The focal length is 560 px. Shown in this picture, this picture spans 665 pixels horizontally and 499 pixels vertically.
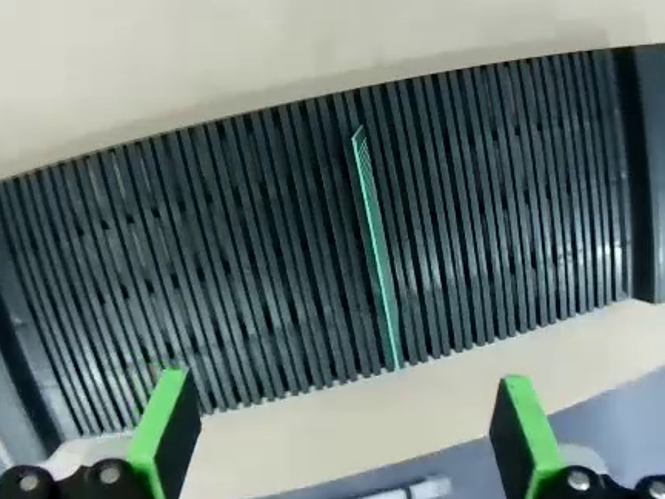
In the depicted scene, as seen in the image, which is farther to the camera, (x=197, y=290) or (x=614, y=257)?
(x=614, y=257)

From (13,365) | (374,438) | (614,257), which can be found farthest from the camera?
(374,438)

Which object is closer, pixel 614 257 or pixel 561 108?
pixel 561 108

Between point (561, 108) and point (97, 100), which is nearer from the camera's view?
point (97, 100)

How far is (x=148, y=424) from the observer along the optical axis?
4.77 inches

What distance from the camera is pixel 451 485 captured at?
5.047 ft

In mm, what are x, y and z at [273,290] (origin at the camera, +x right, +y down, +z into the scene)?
(-35, 24, 325)

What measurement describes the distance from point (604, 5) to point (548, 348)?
25.6 centimetres

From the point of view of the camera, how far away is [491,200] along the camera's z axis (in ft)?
1.088

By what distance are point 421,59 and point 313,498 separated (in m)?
1.422

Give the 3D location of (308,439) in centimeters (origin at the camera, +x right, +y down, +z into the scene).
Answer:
(-1.7, 13.6, 37.7)

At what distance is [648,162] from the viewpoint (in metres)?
0.318

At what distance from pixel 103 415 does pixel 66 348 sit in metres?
0.051

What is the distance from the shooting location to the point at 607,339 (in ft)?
1.305

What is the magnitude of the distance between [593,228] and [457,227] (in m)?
0.102

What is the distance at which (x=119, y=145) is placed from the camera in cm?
29.0

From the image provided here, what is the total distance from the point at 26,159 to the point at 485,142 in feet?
0.933

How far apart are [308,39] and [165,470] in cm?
26.4

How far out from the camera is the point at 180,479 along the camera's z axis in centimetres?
12.5

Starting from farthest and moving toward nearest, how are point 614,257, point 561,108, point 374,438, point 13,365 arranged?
point 374,438, point 614,257, point 561,108, point 13,365

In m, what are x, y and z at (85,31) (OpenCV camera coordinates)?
(-0.149, -0.130, 0.290)

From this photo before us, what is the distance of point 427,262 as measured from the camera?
0.337m

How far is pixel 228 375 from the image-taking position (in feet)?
1.101
